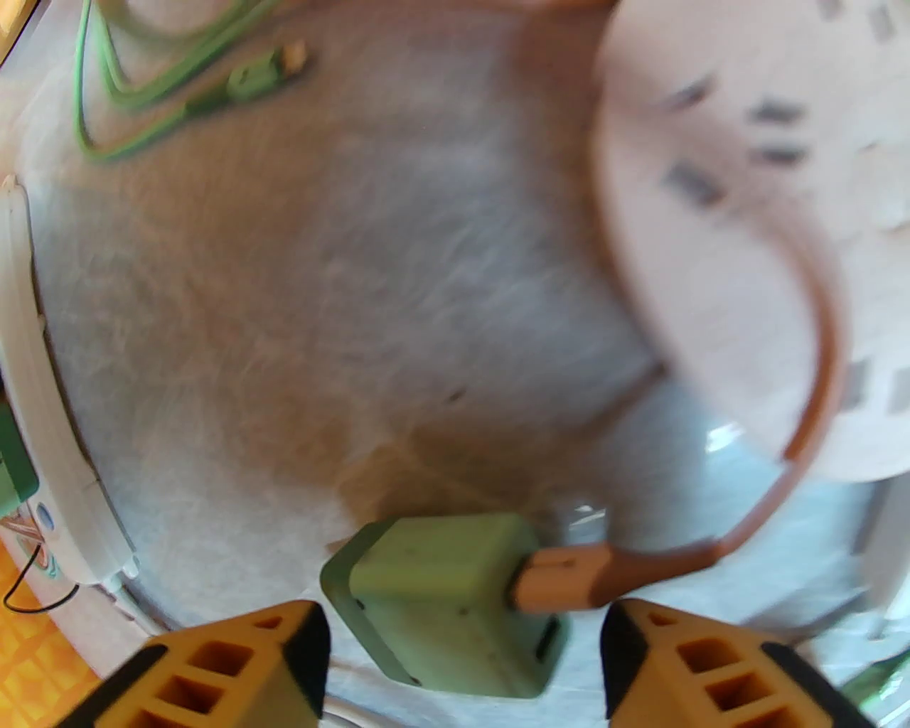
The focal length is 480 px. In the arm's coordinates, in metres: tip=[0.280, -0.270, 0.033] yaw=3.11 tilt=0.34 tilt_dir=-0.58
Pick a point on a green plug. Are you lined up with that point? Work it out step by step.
Green plug: at (441, 604)
Where the gripper would land: (425, 600)
Offset right in the picture ≈ 0.006 m
Offset up in the picture ≈ 0.009 m
Picture right, in the arm's axes = (cos(yaw), sin(yaw)) = (cos(3.11), sin(3.11)) = (-1.000, 0.032)
Picture up, in the arm's axes = (-sin(yaw), cos(yaw)) = (-0.032, -1.000)
Move = offset right × picture right + offset up × picture up = 0.006 × (-1.000, 0.032) + 0.009 × (-0.032, -1.000) = (-0.006, -0.009) m
New position = tip + move = (0.280, -0.270) + (-0.006, -0.009) = (0.274, -0.279) m
Distance to move = √((-0.006)² + (-0.009)²) = 0.011 m
Lined up (within 0.02 m)? 0.011 < 0.02, so yes
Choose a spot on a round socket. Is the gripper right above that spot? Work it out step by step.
Round socket: at (746, 213)
Where the gripper would land: (425, 600)
Offset right in the picture ≈ 0.047 m
Offset up in the picture ≈ 0.078 m
Picture right, in the arm's axes = (cos(yaw), sin(yaw)) = (cos(3.11), sin(3.11)) = (-1.000, 0.032)
Picture up, in the arm's axes = (-sin(yaw), cos(yaw)) = (-0.032, -1.000)
Move = offset right × picture right + offset up × picture up = 0.047 × (-1.000, 0.032) + 0.078 × (-0.032, -1.000) = (-0.049, -0.076) m
New position = tip + move = (0.280, -0.270) + (-0.049, -0.076) = (0.231, -0.346) m
Distance to move = √((-0.049)² + (-0.076)²) = 0.090 m
Lined up (within 0.02 m)? 0.090 ≥ 0.02, so no
